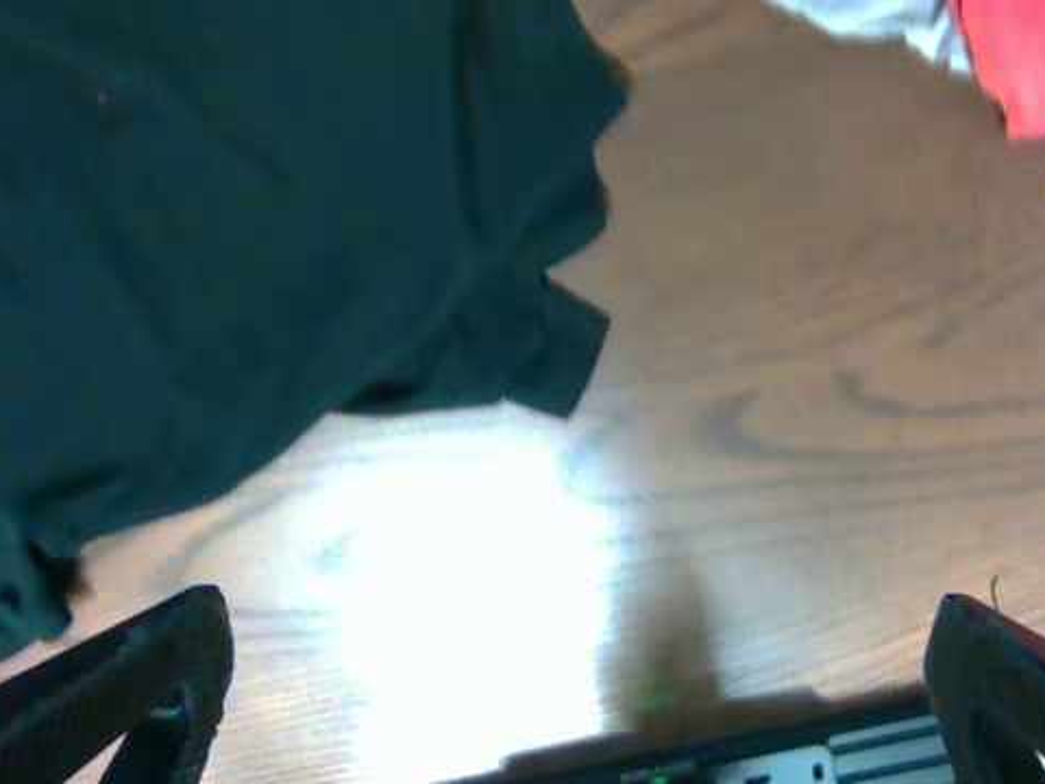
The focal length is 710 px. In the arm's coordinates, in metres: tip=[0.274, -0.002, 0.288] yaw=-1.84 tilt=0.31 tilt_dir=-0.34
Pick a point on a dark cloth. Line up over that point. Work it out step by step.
Dark cloth: pixel (244, 199)
Spot straight below the gripper: (570, 389)
Error right in the image ≈ -0.174 m
Error up in the image ≈ 0.101 m
Image right, in the arm's axes = (cos(yaw), sin(yaw)) = (cos(-1.84), sin(-1.84)) = (-0.266, -0.964)
Image up, in the arm's axes = (-sin(yaw), cos(yaw)) = (0.964, -0.266)
Move = error right × image right + error up × image up = -0.174 × (-0.266, -0.964) + 0.101 × (0.964, -0.266) = (0.144, 0.141) m
Goal = tip + move = (0.274, -0.002) + (0.144, 0.141) = (0.418, 0.139) m
Distance to move = √(0.144² + 0.141²) = 0.202 m
Lined up to begin with (within 0.02 m)? 0.202 ≥ 0.02, so no
